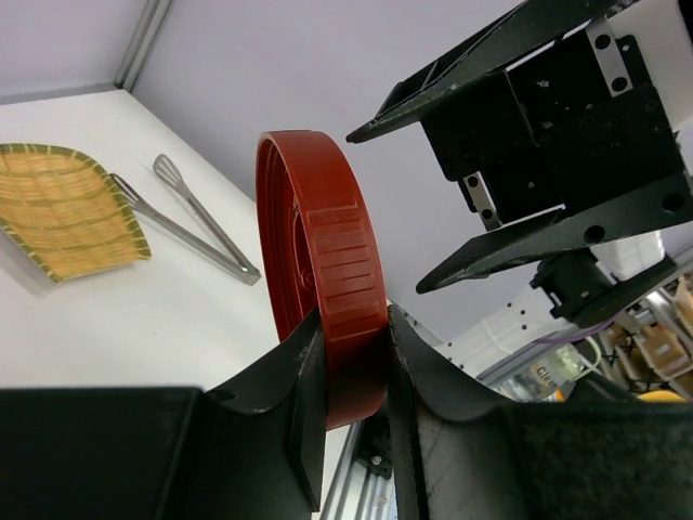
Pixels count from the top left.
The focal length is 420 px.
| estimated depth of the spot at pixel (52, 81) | 69.5 centimeters |
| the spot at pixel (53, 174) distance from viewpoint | 57.4 centimeters |
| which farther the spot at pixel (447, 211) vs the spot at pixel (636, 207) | the spot at pixel (447, 211) |
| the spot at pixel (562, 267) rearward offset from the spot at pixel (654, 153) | 33.6 centimeters |
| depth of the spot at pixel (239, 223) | 79.2 centimeters |
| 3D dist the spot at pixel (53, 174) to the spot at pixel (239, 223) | 30.0 centimeters |
